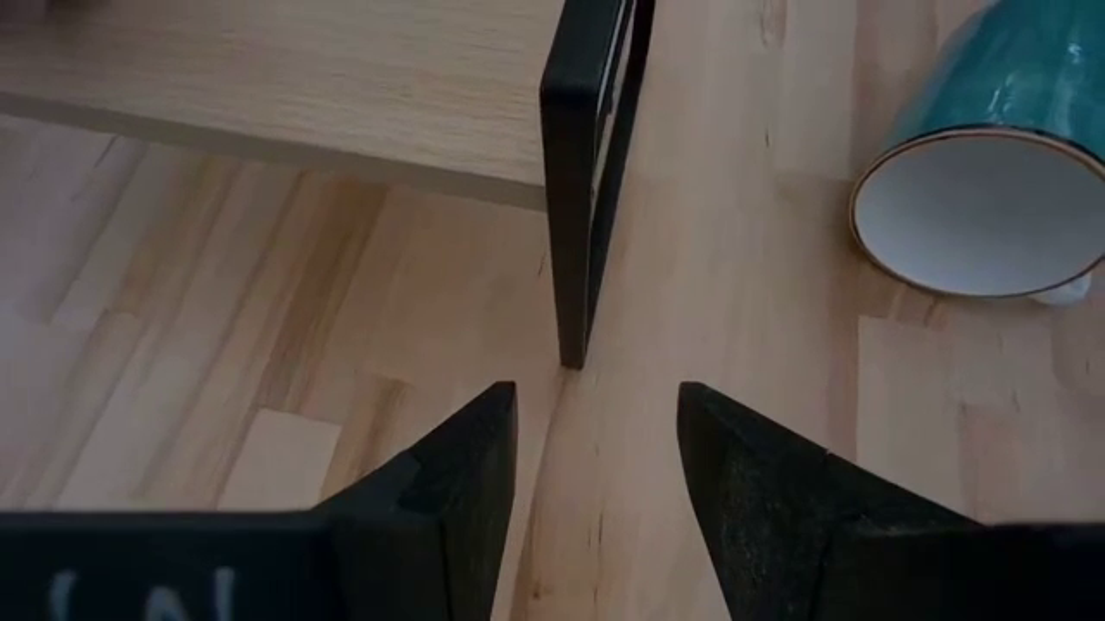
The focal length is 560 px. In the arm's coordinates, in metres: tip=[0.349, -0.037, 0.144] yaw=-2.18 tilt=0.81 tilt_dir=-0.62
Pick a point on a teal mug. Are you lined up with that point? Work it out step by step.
Teal mug: pixel (979, 192)
Going straight down, the gripper lands at: (578, 512)
Error right in the image ≈ 0.168 m
Error up in the image ≈ 0.118 m
Image right, in the arm's axes = (cos(yaw), sin(yaw)) = (cos(-2.18), sin(-2.18)) = (-0.572, -0.820)
Image up, in the arm's axes = (-sin(yaw), cos(yaw)) = (0.820, -0.572)
Move = error right × image right + error up × image up = 0.168 × (-0.572, -0.820) + 0.118 × (0.820, -0.572) = (0.001, -0.205) m
New position = tip + move = (0.349, -0.037) + (0.001, -0.205) = (0.350, -0.242) m
Distance to move = √(0.001² + (-0.205)²) = 0.205 m
Lined up (within 0.02 m)? 0.205 ≥ 0.02, so no
